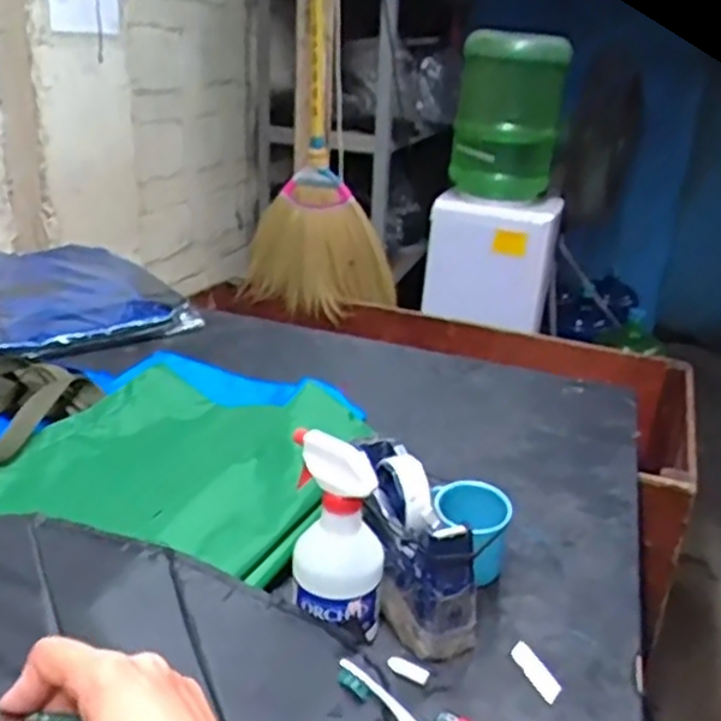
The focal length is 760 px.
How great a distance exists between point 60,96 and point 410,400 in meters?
0.914

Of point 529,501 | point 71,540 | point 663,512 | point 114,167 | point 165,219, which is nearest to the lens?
point 71,540

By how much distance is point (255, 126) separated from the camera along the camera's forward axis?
2321 millimetres

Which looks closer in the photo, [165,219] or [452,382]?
[452,382]

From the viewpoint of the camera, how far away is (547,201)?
2.014 metres

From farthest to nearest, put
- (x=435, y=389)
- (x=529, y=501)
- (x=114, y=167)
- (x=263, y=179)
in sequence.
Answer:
(x=263, y=179) → (x=114, y=167) → (x=435, y=389) → (x=529, y=501)

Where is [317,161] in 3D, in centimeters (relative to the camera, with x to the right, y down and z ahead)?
(-10.7, -49.8, 189.8)

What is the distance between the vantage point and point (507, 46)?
1669 mm

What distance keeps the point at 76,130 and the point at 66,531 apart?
3.406ft

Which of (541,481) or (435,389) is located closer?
(541,481)

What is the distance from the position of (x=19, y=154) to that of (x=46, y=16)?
256 mm

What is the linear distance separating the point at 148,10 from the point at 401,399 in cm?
125.9

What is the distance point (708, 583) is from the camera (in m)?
2.142

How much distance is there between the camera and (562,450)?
3.217 ft

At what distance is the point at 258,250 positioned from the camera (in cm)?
202.6

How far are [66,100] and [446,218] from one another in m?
0.892

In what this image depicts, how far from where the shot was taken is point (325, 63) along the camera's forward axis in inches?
71.20

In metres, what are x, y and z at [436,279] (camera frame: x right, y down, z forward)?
(0.207, -0.221, 2.062)

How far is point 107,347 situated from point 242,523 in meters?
0.595

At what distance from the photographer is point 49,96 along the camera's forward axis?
1.419m

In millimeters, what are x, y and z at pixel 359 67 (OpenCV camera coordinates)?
(-2, -868, 2249)

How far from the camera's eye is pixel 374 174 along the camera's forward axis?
2.268 metres

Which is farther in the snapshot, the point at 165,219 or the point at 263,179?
the point at 263,179
